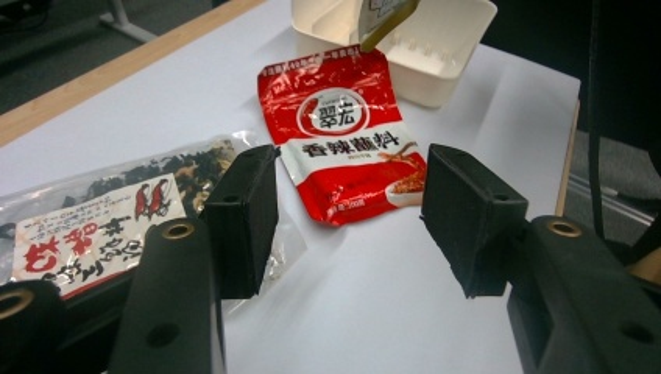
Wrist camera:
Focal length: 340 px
[request] Is pixel <58, 103> less than 90 cm from the camera? Yes or no?
[reply] Yes.
[request] From this vantage point, how far off is pixel <499, 315> (centimetres)? Answer in a sentence.
[reply] It's about 27.2 cm away.
[request] How far is pixel <532, 239> from me, looking through this camera (centimetres)? Tell me briefly.
[reply] Depth: 7.3 cm.
[request] Is the distance from the camera to pixel <448, 284> smaller than the distance from the camera to pixel <289, 94>? Yes or no?
[reply] Yes.
[request] Is pixel <226, 292> nearer the camera than pixel <60, 49>, or is it the reverse? Answer in a sentence.
[reply] I'd say pixel <226, 292>.
